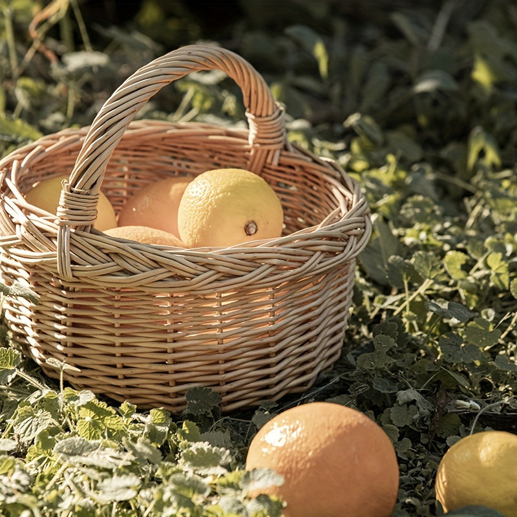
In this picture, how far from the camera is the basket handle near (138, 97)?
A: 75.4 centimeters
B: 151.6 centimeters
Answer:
A
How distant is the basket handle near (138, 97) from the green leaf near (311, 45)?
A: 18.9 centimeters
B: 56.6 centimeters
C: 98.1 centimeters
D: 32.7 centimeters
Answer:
B
